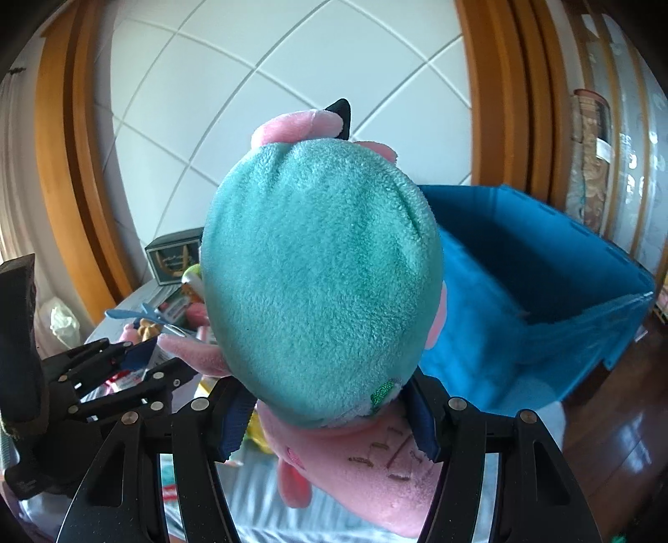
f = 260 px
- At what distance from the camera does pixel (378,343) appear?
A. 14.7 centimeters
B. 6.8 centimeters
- B
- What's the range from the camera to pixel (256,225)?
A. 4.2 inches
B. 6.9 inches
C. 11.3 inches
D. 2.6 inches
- D
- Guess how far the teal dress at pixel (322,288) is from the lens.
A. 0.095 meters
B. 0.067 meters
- B
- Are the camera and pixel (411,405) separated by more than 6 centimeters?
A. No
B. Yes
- B
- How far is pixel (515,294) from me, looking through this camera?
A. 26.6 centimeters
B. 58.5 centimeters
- B
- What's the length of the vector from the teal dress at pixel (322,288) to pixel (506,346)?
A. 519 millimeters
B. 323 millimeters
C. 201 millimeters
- C
